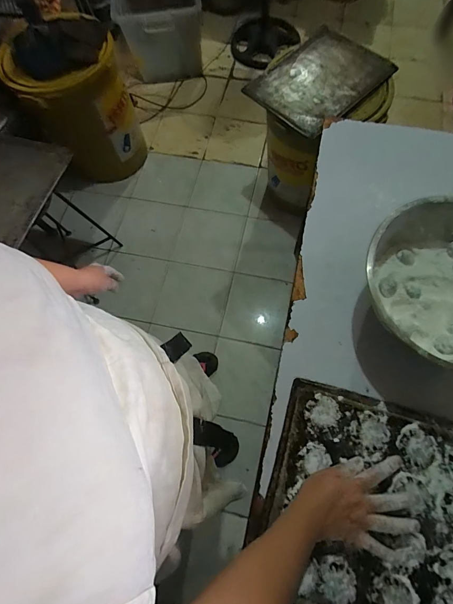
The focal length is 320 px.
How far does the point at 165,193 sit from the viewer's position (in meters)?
1.598

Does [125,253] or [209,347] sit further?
[125,253]

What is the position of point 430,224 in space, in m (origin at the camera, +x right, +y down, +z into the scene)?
(0.381, -0.146, 0.575)

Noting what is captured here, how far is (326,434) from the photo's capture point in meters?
0.570

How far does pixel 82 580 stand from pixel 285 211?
1.457 m

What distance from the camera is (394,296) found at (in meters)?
0.584

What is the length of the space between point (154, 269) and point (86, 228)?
14.30 inches

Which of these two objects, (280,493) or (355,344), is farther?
(355,344)

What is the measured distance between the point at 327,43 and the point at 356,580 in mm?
1530

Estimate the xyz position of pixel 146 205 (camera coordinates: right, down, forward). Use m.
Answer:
(-0.386, -0.476, 1.586)

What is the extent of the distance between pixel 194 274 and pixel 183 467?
121.9 cm

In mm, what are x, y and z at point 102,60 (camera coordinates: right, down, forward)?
(-444, -870, 1149)

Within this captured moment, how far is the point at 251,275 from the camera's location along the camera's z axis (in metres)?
1.458

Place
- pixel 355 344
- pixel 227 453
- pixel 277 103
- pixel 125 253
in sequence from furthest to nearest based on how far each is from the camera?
pixel 125 253 > pixel 227 453 > pixel 277 103 > pixel 355 344

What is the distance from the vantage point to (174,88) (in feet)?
5.633

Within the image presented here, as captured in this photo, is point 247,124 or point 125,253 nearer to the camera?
point 125,253

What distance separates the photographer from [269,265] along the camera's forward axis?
56.50 inches

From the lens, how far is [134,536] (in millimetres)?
203

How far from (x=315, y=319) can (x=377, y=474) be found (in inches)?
10.96

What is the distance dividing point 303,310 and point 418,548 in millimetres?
421

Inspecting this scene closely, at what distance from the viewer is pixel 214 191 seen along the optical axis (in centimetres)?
159.1

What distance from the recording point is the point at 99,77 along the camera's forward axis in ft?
3.840

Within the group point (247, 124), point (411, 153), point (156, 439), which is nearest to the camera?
point (156, 439)
